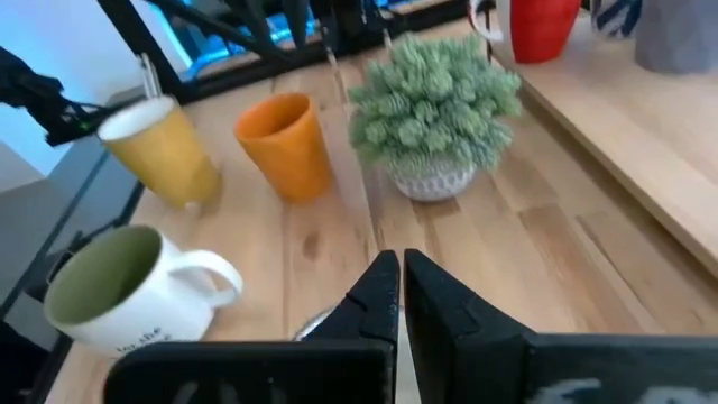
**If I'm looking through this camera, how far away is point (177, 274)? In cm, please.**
Around 28.5 centimeters.

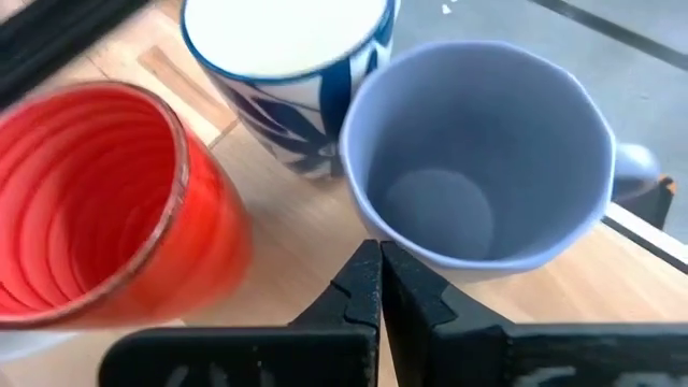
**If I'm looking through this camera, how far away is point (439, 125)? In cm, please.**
Around 16.4 centimeters.

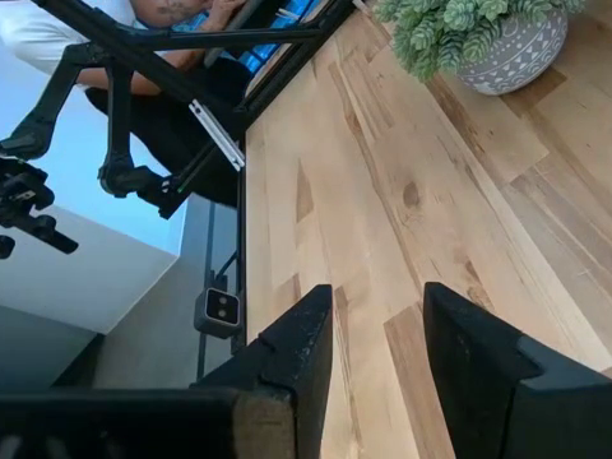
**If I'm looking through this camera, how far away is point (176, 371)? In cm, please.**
Around 243.7 centimeters.

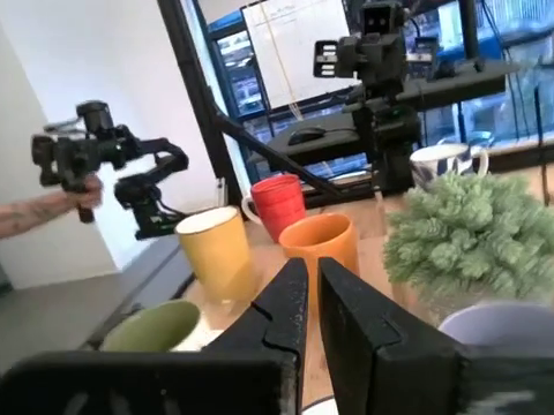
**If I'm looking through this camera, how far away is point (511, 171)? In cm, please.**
Around 67.5 centimeters.

